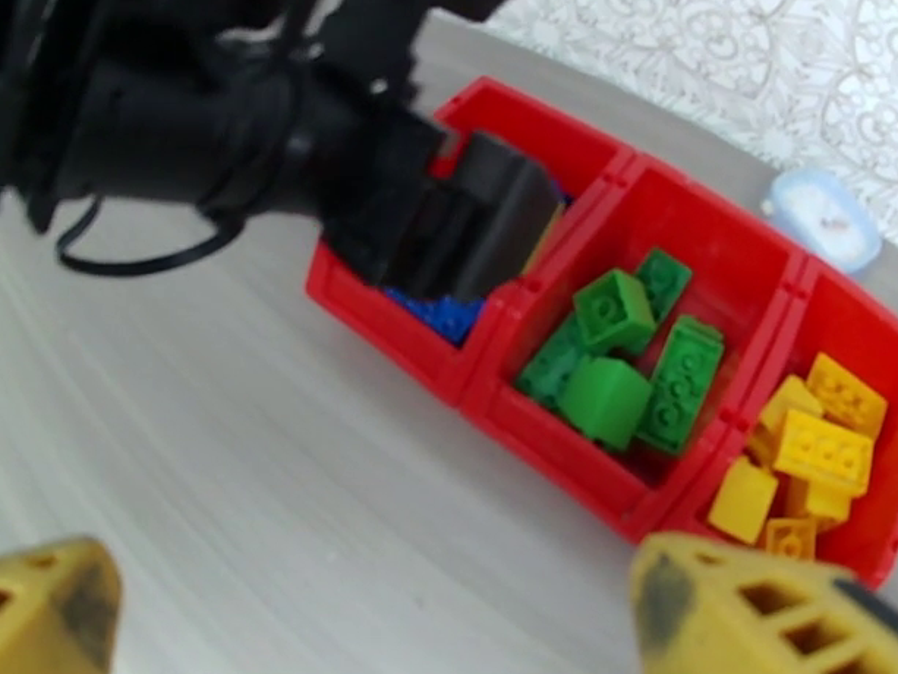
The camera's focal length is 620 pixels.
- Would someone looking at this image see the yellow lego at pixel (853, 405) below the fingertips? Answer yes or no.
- no
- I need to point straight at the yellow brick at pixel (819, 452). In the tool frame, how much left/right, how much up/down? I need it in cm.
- right: 22.5 cm, then down: 10.7 cm
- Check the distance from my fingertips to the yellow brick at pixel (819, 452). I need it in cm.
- 27.6 cm
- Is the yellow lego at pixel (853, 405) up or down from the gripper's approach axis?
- down
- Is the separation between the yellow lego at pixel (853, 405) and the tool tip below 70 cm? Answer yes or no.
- yes
